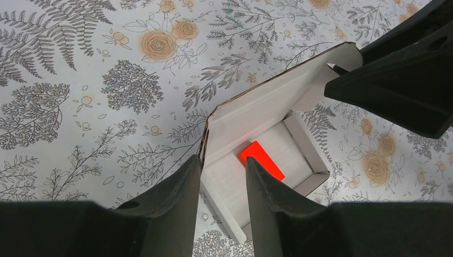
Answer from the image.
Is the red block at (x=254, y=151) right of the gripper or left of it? Right
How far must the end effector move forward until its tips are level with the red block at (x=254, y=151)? 6.0 centimeters
